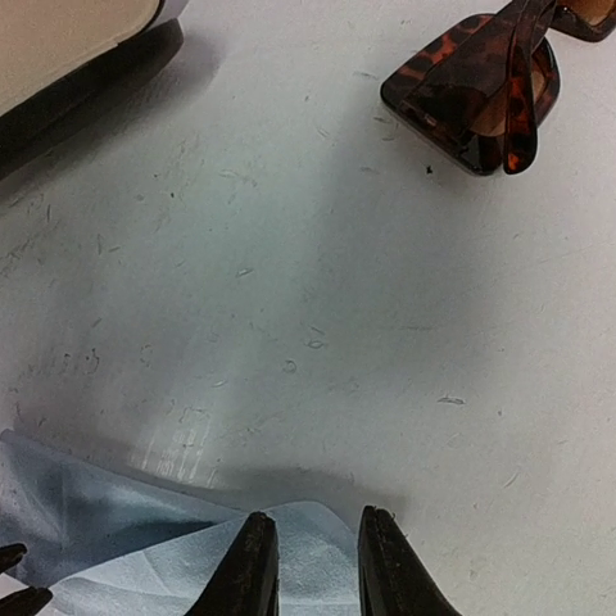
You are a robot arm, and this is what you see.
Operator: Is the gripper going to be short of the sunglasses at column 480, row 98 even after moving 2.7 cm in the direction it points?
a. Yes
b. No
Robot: a
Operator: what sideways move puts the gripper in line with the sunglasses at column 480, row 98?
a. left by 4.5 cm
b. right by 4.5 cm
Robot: b
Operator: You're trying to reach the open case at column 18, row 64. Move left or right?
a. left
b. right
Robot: a
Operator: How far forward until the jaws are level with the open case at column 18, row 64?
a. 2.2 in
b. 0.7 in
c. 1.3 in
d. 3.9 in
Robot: d
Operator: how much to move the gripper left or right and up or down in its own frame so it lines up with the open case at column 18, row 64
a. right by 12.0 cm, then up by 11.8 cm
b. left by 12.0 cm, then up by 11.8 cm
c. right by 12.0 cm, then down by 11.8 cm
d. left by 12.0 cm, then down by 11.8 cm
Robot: b
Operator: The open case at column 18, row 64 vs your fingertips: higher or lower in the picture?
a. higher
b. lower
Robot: a
